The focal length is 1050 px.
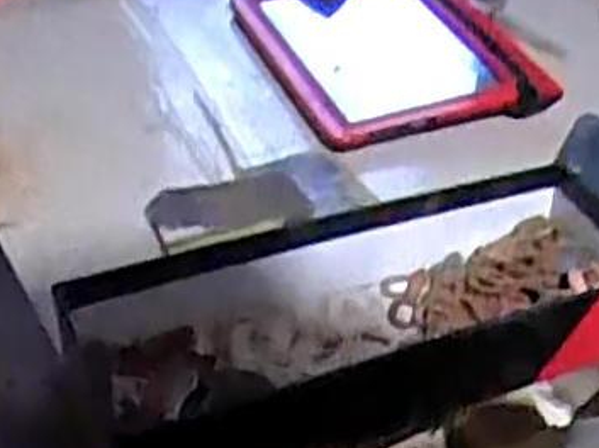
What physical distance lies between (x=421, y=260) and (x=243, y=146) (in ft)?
0.648

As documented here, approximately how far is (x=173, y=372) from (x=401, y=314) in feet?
0.487

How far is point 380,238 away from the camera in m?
0.666

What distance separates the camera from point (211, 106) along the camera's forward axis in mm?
848

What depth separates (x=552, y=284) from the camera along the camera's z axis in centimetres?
65.6

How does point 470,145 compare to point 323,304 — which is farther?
point 470,145

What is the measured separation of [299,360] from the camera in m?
0.632

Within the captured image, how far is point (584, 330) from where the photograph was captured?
611mm

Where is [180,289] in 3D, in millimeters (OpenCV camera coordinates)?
(-69, 38, 615)

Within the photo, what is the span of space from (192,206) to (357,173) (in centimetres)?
13.0

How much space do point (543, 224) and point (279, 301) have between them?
19.2 centimetres

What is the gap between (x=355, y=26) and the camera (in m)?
0.952

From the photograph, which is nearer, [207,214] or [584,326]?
[584,326]

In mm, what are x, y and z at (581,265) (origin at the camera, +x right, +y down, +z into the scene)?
(180, 26, 661)

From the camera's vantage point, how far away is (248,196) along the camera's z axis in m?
0.761

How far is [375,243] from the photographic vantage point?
667 mm

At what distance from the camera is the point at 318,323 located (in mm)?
636

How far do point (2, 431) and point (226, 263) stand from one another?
494 millimetres

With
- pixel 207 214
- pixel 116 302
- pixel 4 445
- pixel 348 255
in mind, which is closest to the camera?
pixel 116 302

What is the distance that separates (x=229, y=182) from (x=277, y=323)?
17.0 centimetres

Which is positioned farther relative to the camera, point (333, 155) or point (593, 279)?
point (333, 155)

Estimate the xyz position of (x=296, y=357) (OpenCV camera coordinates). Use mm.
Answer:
(-2, 81, 632)

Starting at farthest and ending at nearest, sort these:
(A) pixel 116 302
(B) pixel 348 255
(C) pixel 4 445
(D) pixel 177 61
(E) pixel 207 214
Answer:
1. (C) pixel 4 445
2. (D) pixel 177 61
3. (E) pixel 207 214
4. (B) pixel 348 255
5. (A) pixel 116 302
